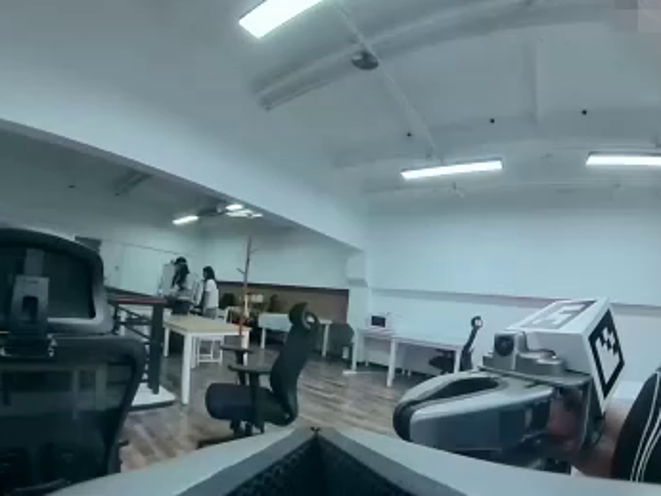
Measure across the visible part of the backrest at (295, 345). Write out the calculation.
Actual size ≈ 67.0 cm
Opposite edges: (281, 403), (306, 303)
Size in pixels = sqrt((306 - 281)^2 + (403 - 303)^2) = 103 px
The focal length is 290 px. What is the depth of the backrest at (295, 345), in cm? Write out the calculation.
Distance from the camera = focal length * actual size / size in pixels = 290 * 67.0 / 103 = 188.6 cm
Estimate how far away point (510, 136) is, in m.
2.799
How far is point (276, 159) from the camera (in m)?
3.512
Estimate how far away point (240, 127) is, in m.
3.051
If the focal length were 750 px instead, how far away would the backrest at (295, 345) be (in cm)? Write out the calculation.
Distance from the camera = focal length * actual size / size in pixels = 750 * 67.0 / 103 = 487.9 cm
